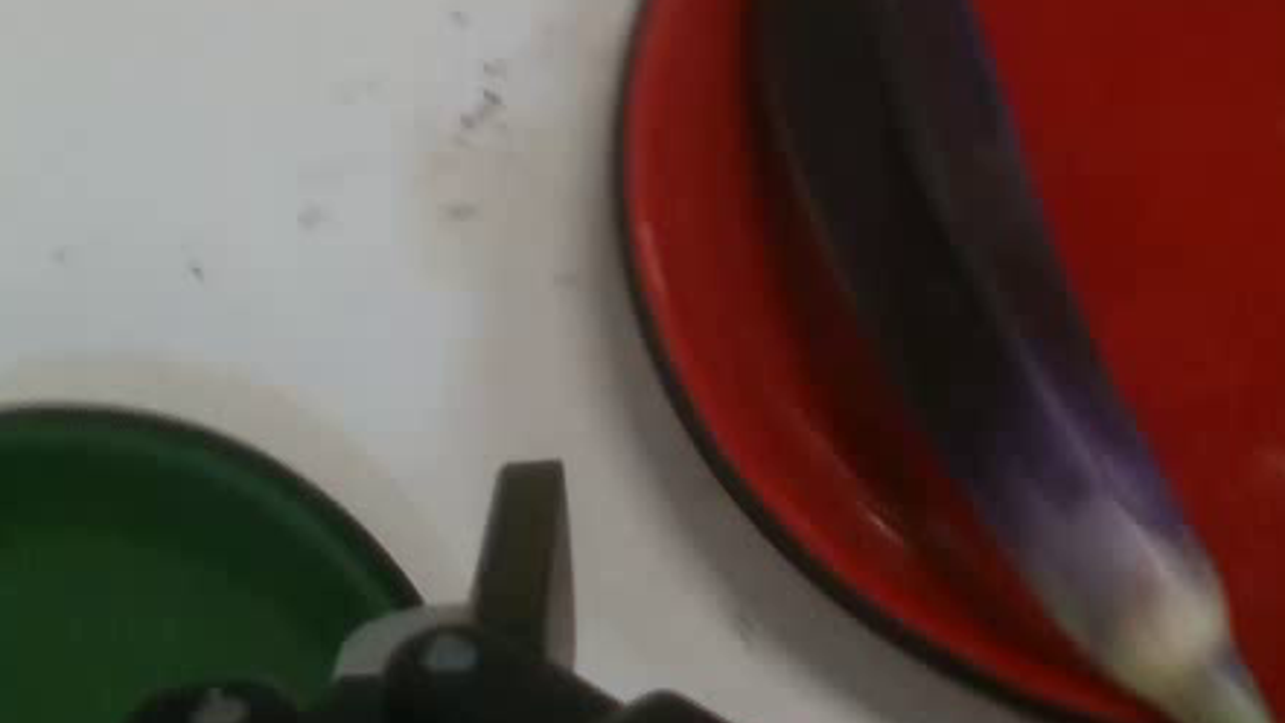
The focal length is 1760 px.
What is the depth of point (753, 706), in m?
0.350
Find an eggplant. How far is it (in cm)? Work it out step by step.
Position in the image: (878, 83)
Endpoints: (892, 379), (1074, 300)
Size in the image = √((1074 - 892)² + (379 - 300)²) = 198 px
True size ≈ 3.6 cm
Distance = focal length · true size / size in the image = 1760 · 3.6 / 198 = 32.0 cm
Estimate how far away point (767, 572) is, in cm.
36.0
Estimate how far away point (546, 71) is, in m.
0.419
